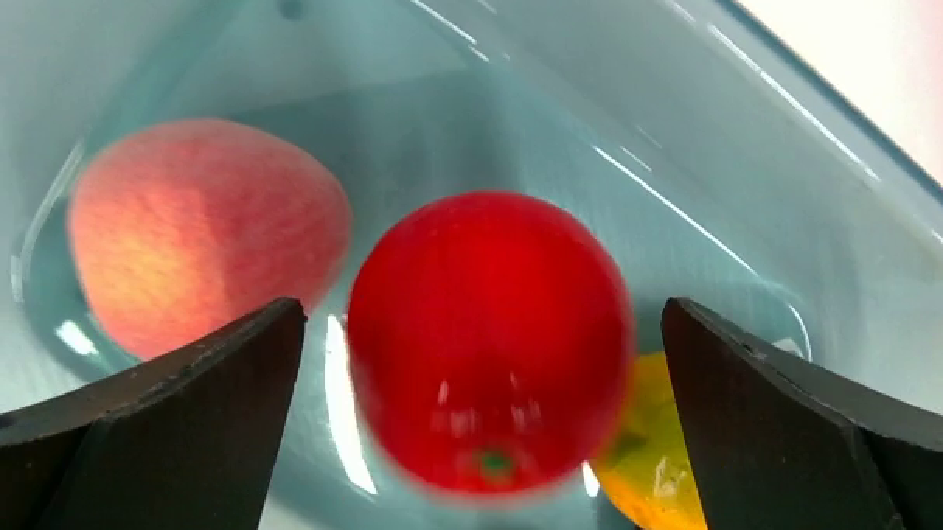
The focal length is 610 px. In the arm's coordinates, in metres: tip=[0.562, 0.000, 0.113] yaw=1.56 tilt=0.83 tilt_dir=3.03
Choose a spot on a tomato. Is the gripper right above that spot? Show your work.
Tomato: pixel (491, 322)
Going straight down, the gripper lands at: (481, 308)
Error right in the image ≈ 0.002 m
Error up in the image ≈ -0.003 m
Image right, in the arm's axes = (cos(yaw), sin(yaw)) = (cos(1.56), sin(1.56)) = (0.011, 1.000)
Image up, in the arm's axes = (-sin(yaw), cos(yaw)) = (-1.000, 0.011)
Move = error right × image right + error up × image up = 0.002 × (0.011, 1.000) + (-0.003) × (-1.000, 0.011) = (0.003, 0.002) m
Target = tip + move = (0.562, 0.000) + (0.003, 0.002) = (0.565, 0.002) m
Distance to move = √(0.003² + 0.002²) = 0.004 m
Lined up (within 0.02 m)? 0.004 < 0.02, so yes
